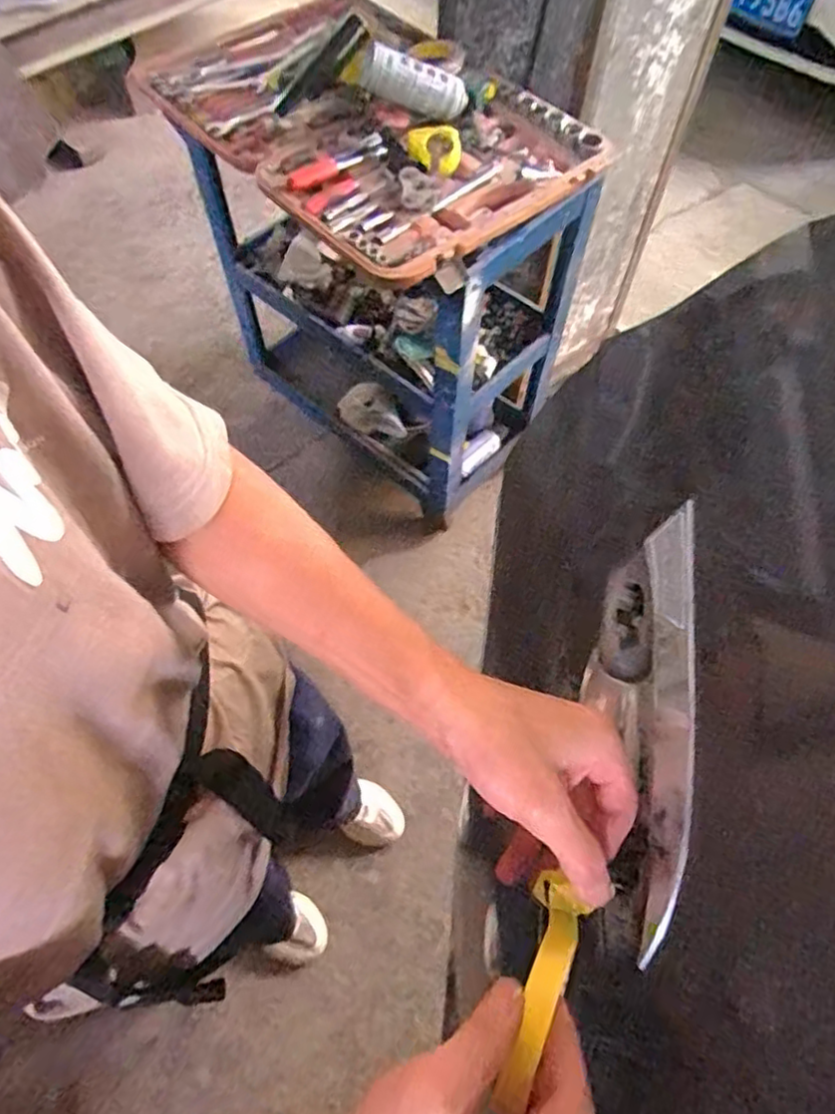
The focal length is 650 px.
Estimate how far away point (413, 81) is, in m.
1.032
